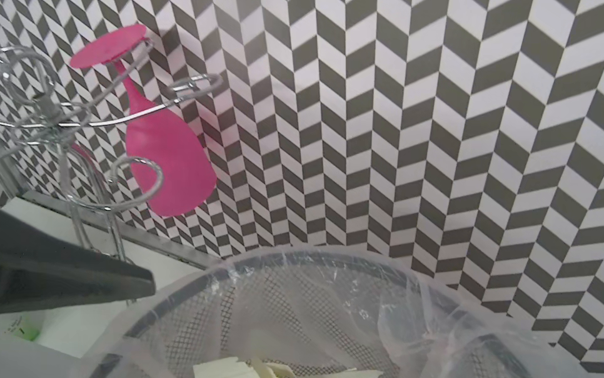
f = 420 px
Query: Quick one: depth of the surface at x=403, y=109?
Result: 33.7 centimeters.
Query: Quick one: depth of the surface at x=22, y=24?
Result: 48.1 centimeters.
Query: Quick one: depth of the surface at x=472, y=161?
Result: 33.9 centimeters.
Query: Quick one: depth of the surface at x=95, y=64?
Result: 35.1 centimeters.
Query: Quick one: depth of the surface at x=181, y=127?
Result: 43.7 centimeters.
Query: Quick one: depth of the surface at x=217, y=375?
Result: 26.9 centimeters.
